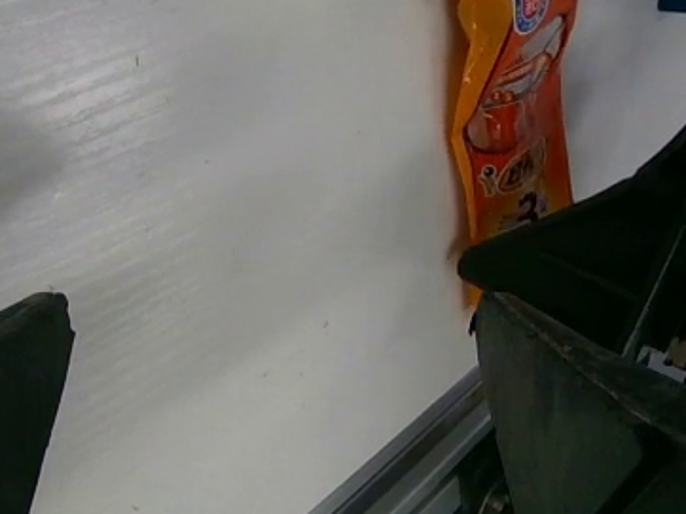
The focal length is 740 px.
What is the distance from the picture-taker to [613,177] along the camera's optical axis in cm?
41.5

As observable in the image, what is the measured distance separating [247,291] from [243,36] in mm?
79

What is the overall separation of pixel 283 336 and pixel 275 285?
20 mm

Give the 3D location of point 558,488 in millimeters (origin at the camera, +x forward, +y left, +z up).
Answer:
(108, -30, -33)

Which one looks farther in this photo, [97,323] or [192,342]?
[192,342]

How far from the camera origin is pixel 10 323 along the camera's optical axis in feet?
0.398

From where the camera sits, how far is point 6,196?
170 millimetres

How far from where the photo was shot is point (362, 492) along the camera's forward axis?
12.76 inches

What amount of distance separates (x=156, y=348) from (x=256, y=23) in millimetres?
98

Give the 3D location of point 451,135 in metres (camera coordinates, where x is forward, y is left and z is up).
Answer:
(0.285, -0.041, 0.046)

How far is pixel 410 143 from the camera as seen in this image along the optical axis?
0.275 meters

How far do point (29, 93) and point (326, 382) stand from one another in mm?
156

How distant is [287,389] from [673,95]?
1.042 ft

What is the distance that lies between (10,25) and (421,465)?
269 mm

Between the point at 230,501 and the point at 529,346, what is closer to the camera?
the point at 529,346

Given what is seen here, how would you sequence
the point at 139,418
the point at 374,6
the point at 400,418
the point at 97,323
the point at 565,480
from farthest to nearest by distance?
the point at 400,418 → the point at 374,6 → the point at 139,418 → the point at 97,323 → the point at 565,480

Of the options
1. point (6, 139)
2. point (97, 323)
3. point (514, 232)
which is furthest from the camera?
point (514, 232)

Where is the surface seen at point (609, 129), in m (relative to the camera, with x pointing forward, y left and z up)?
(0.396, -0.140, 0.067)

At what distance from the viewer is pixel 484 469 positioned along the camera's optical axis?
382mm

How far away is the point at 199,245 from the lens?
217 millimetres

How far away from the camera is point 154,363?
21.7cm

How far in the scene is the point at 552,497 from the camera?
11.1 cm

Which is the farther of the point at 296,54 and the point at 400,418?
the point at 400,418
